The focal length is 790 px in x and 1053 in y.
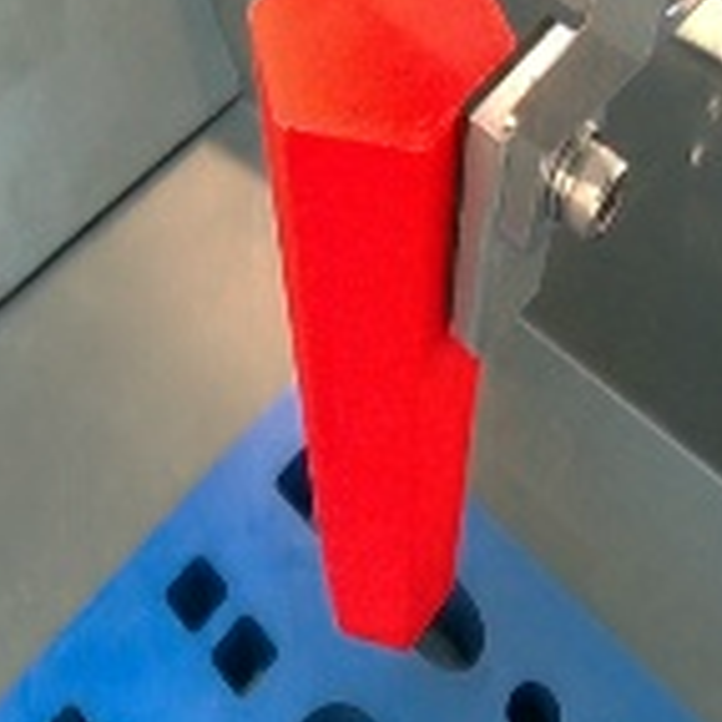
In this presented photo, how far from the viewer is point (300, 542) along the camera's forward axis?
358mm

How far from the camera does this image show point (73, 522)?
1.376 ft

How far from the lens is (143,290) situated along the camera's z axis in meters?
0.495

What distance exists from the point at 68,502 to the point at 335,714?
0.607 ft

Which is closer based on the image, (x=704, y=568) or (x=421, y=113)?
(x=421, y=113)

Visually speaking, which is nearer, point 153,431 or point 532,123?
point 532,123

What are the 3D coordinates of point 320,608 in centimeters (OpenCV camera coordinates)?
(-1.8, 8.1, 34.3)

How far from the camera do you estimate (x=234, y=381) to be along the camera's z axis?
46.1 cm

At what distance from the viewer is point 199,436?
444 millimetres

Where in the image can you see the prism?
[376,345]

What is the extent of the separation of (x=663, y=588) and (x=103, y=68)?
41.6cm

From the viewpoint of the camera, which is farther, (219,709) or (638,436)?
(638,436)

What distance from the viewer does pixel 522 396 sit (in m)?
0.451

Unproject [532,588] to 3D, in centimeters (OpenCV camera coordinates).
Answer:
(7.6, 7.5, 34.5)

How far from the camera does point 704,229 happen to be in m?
0.362

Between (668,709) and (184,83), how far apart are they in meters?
0.427

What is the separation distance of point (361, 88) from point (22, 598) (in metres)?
0.350

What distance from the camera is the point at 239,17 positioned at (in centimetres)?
54.6
